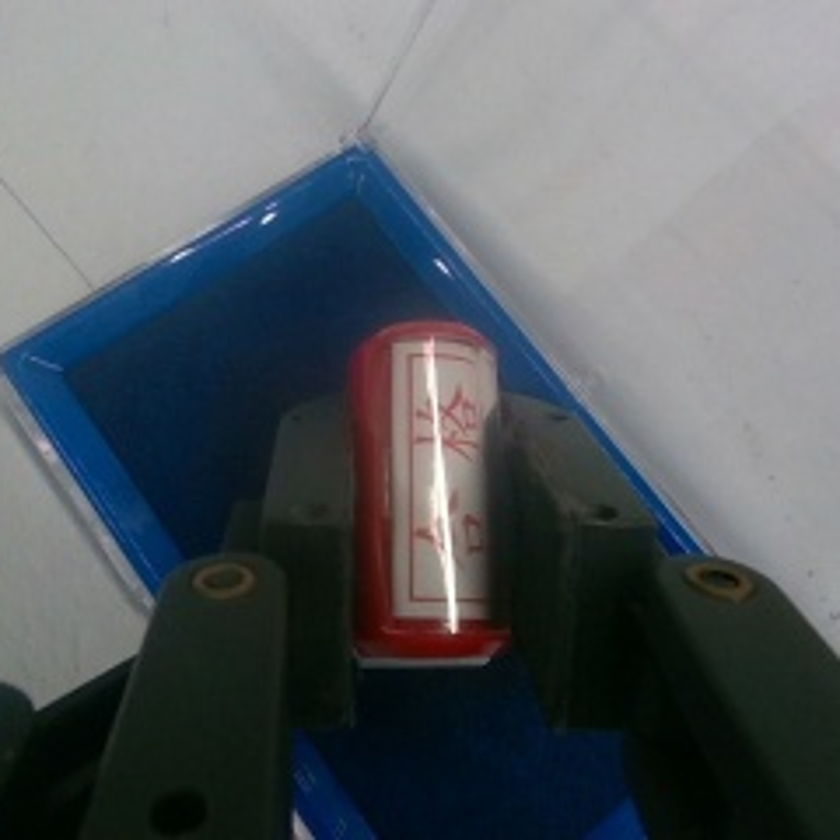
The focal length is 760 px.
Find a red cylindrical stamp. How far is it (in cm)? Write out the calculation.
Position in the image: (421, 386)
Edges: (422, 323), (432, 659)
Size in the image = √((432 − 422)² + (659 − 323)²) = 336 px
Physical size ≈ 4.1 cm
Distance from the camera = focal length × physical size / size in the image = 760 × 4.1 / 336 = 9.3 cm
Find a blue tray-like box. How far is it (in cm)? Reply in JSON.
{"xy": [159, 376], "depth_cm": 13.7}
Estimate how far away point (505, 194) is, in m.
0.172
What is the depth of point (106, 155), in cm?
16.6
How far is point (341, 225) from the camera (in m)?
0.148
